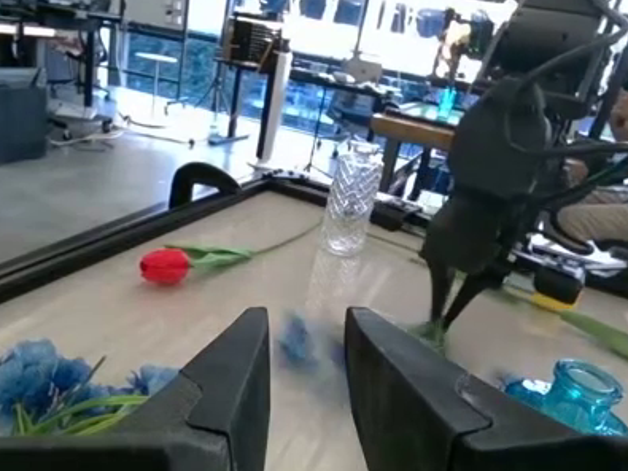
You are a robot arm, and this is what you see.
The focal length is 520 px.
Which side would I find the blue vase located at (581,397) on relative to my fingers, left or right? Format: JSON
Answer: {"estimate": "right"}
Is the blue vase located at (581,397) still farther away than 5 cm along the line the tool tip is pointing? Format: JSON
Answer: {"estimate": true}
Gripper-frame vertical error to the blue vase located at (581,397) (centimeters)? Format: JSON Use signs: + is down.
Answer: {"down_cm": 10.2}
